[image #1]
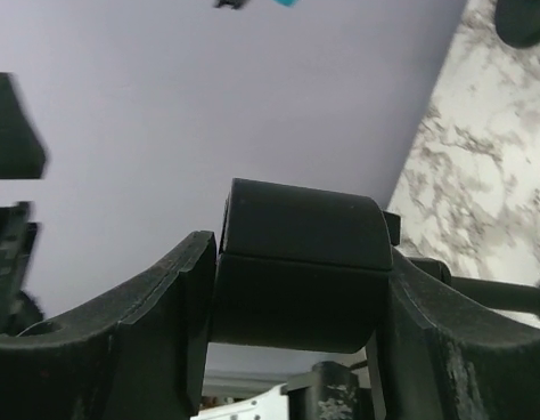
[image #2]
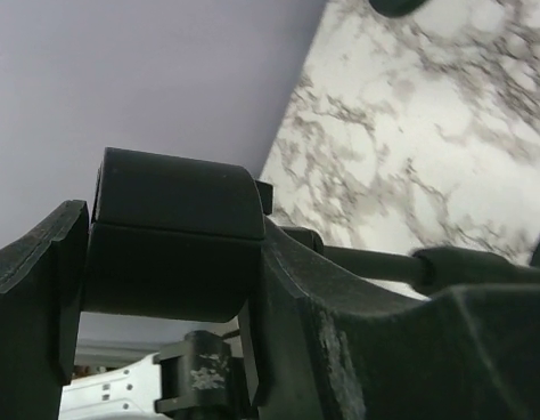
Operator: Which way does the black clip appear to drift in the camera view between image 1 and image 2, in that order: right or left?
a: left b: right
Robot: a: left
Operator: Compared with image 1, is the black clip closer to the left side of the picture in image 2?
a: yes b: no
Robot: a: yes
